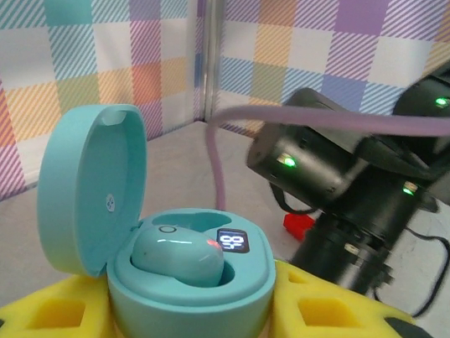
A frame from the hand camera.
The estimated width of the seated earbud is 1.1 cm.
From the lens, the seated earbud is about 6.8 cm away.
Measured in 3D, the distance from the charging case at (92,171) to the seated earbud at (182,254) is 2.9 cm.
